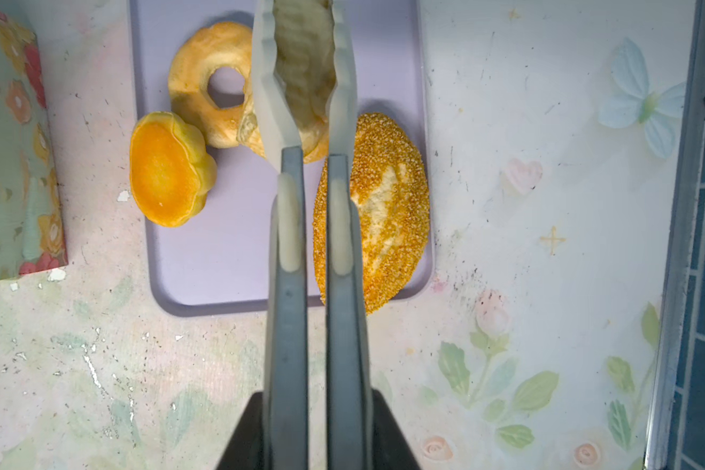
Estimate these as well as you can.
Q1. Suppose the seeded loaf seen at column 378, row 206 and the flower-shaped bun seen at column 167, row 170 swapped positions. From the camera's view, which side of the seeded loaf seen at column 378, row 206 would the flower-shaped bun seen at column 167, row 170 sit on, left or right?
A1. right

Q2. From the viewpoint of someone looking back toward the camera, is the seeded loaf seen at column 378, row 206 left of the flower-shaped bun seen at column 167, row 170?
A2. yes

